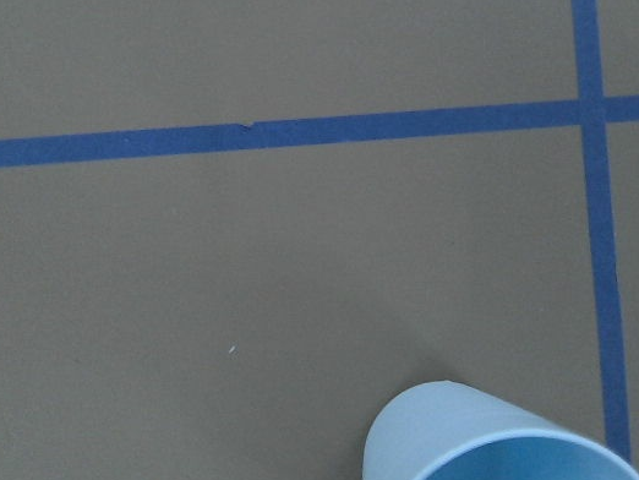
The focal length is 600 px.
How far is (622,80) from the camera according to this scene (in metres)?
0.21

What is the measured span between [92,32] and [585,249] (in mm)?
195

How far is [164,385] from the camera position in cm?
22.1

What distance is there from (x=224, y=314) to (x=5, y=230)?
8.1 centimetres

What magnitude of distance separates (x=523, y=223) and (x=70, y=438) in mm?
180

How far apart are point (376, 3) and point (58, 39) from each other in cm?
11.4

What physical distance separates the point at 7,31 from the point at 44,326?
0.342 feet

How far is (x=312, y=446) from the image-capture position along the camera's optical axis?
0.719ft

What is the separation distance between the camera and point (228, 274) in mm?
220

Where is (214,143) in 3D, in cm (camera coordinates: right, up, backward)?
(-3.7, 3.4, -21.9)

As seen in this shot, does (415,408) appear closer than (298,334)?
Yes

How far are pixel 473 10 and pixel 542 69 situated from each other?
3.4 cm

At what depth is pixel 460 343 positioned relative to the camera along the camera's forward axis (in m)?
0.22

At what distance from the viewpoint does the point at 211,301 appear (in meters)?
0.22

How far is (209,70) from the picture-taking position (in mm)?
220

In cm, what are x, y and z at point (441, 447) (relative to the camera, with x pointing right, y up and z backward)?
(3.3, -5.7, -16.3)

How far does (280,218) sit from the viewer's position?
0.22 meters

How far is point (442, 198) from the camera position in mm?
218

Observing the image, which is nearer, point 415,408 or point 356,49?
point 415,408

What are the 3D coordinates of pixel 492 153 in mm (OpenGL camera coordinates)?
(64, 32, -217)
